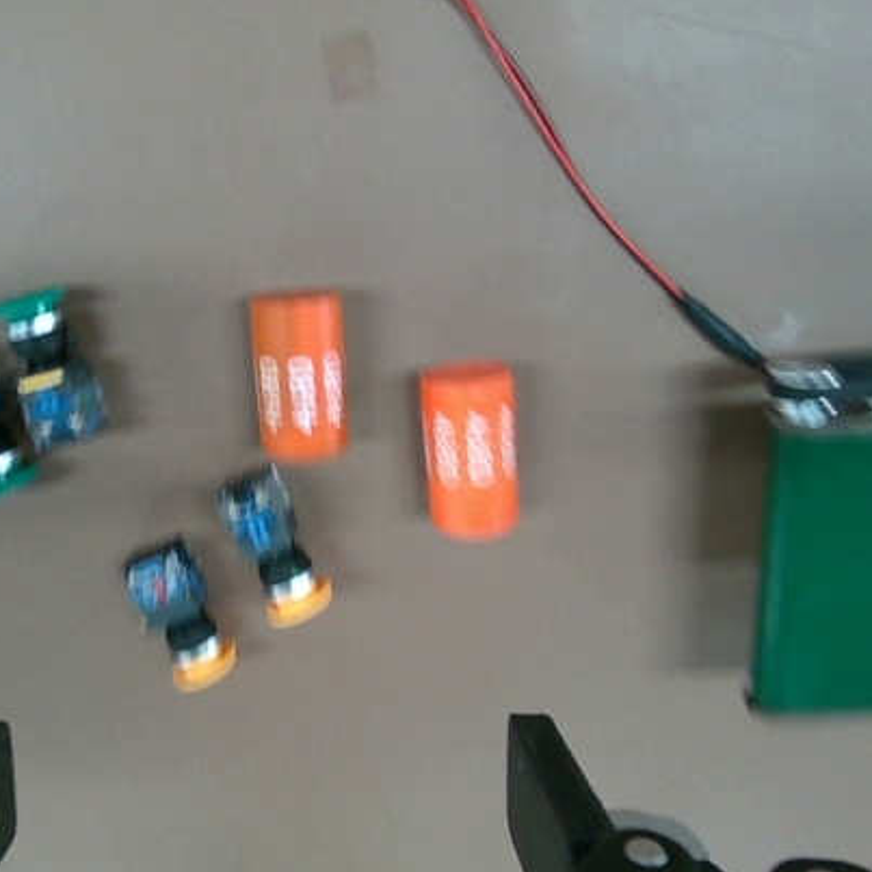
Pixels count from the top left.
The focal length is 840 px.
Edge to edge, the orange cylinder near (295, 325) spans 43 millimetres.
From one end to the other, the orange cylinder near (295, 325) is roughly 84 millimetres.
